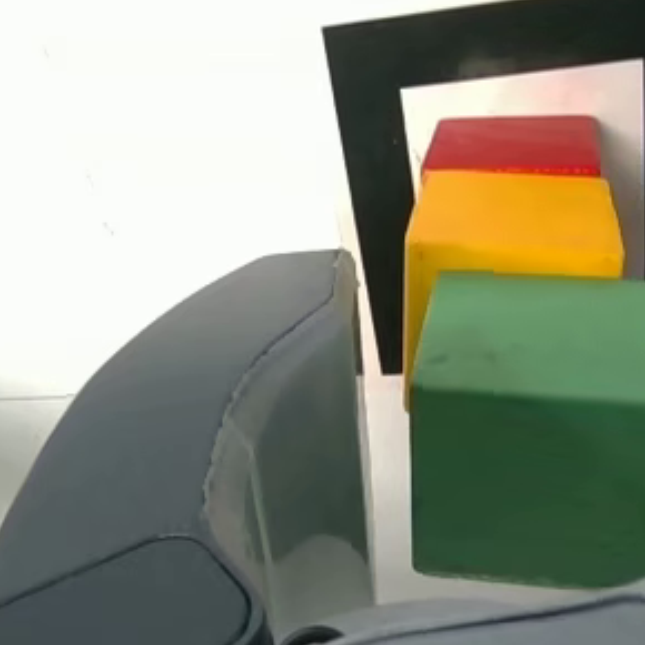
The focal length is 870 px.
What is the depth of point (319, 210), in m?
0.250
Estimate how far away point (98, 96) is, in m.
0.245
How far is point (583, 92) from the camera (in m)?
0.220
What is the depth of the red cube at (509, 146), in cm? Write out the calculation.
Actual size ≈ 4.0 cm
Opposite edges: (430, 146), (599, 146)
Apparent size = 599 - 430 = 169 px
Distance from the camera = focal length * actual size / apparent size = 870 * 4.0 / 169 = 20.6 cm
